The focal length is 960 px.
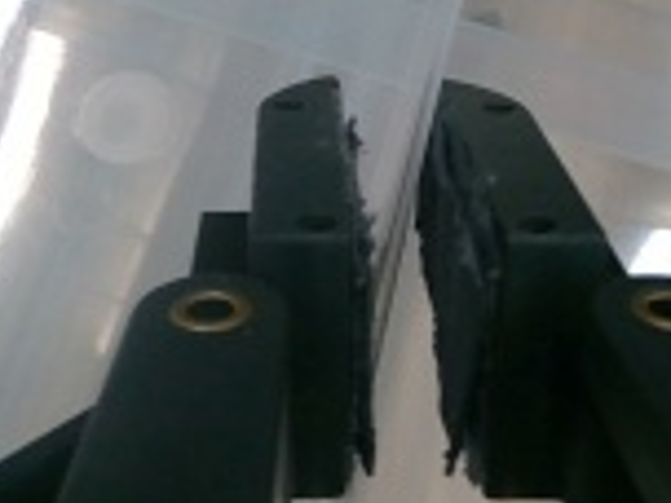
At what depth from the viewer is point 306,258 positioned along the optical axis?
0.084 m

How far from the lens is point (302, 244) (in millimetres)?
84

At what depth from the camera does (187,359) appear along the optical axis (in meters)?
0.071

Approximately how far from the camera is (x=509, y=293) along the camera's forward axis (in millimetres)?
82

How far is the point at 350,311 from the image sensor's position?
0.085 meters

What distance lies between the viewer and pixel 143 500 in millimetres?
58

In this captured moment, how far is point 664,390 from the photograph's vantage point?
6.6 cm

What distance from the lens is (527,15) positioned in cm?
31.6

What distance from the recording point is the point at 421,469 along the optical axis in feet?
0.916
